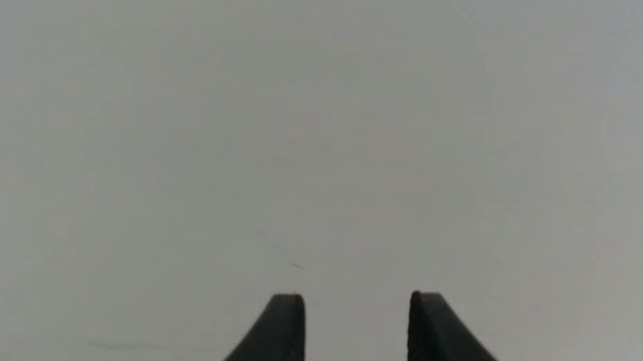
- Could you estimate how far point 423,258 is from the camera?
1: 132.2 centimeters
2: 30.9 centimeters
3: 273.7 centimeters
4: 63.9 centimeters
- 4
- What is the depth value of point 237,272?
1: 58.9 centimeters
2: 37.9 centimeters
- 1
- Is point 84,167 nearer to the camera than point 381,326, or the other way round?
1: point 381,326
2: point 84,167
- 2
